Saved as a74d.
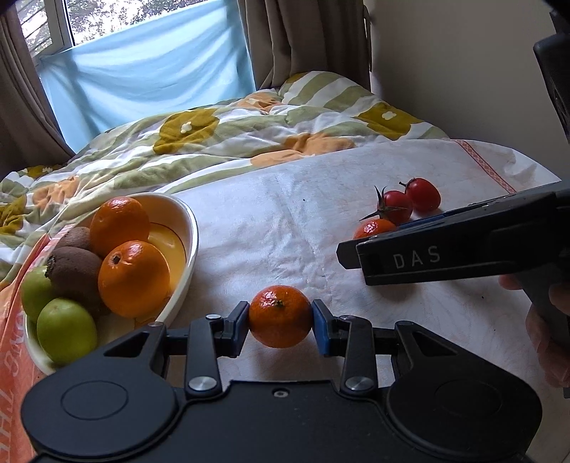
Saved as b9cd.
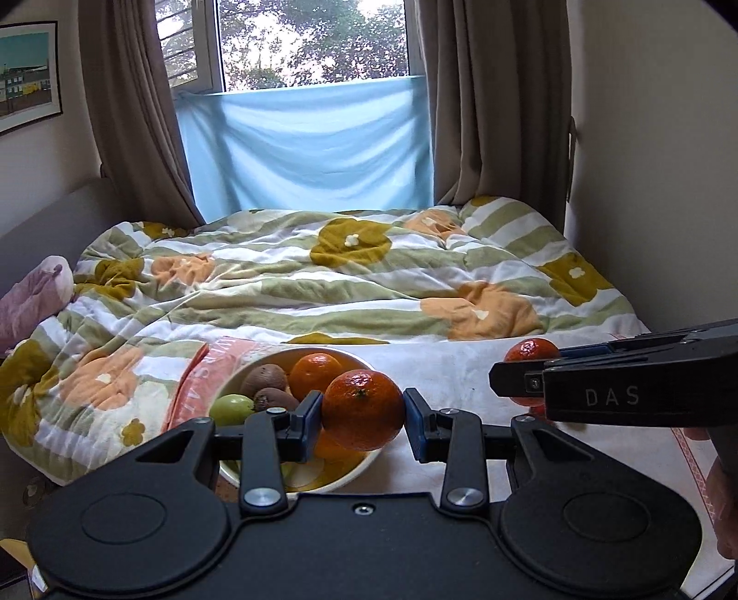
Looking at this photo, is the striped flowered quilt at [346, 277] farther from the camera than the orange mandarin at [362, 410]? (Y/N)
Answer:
Y
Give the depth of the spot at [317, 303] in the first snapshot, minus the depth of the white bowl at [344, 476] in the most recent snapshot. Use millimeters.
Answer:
-144 mm
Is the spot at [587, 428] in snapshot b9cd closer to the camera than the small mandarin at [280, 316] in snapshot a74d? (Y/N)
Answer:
N
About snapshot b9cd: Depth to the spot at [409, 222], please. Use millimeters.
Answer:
1207 mm
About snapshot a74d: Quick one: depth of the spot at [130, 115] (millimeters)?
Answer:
1165 mm
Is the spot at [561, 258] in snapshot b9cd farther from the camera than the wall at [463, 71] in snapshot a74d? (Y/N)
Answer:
Y
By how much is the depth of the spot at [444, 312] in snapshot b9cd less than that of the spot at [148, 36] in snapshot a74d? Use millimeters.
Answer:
124 mm
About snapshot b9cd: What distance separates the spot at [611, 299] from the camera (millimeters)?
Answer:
718 mm
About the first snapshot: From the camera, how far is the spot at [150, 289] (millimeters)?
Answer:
165 mm
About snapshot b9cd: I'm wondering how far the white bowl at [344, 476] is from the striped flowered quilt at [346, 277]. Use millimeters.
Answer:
701 mm
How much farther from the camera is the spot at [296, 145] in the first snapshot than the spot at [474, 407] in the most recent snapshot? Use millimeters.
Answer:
345 mm
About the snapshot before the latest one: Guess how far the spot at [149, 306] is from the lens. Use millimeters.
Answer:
165 mm
